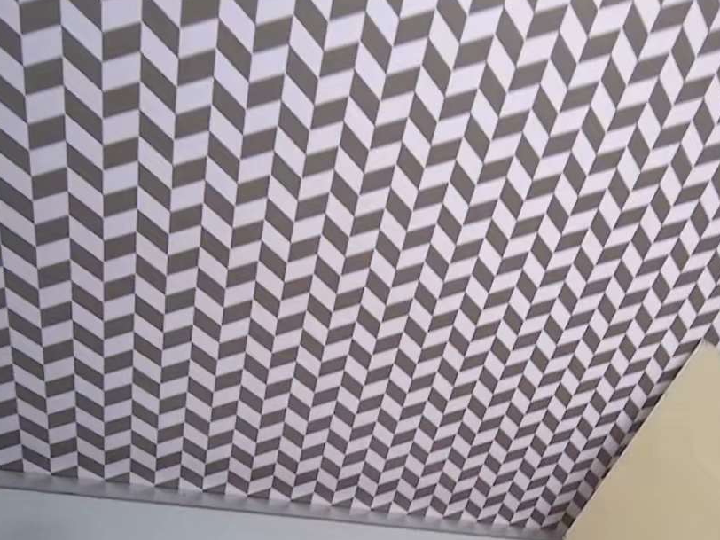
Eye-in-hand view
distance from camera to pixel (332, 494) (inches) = 28.9
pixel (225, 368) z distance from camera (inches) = 25.6
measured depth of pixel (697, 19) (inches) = 19.9
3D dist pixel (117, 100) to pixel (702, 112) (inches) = 20.2
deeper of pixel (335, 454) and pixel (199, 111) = pixel (335, 454)
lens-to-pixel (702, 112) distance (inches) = 21.3
